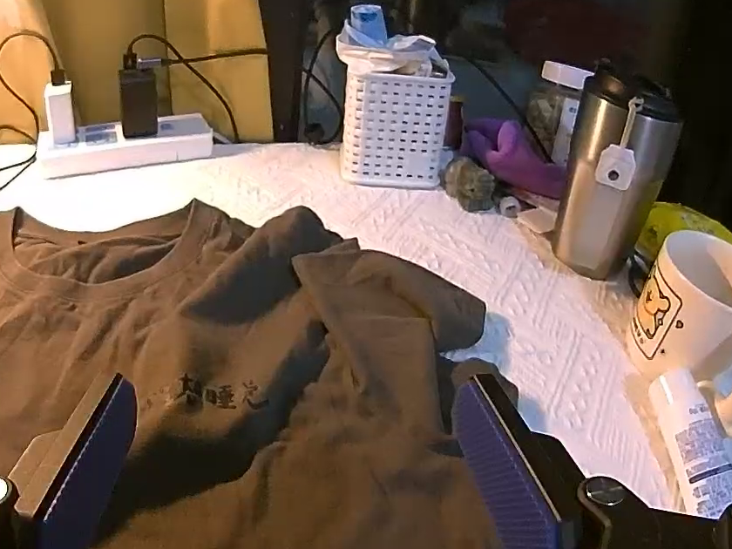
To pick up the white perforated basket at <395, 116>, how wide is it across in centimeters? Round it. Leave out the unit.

9

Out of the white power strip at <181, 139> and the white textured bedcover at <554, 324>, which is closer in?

white textured bedcover

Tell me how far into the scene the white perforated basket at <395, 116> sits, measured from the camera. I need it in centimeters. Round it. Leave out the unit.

48

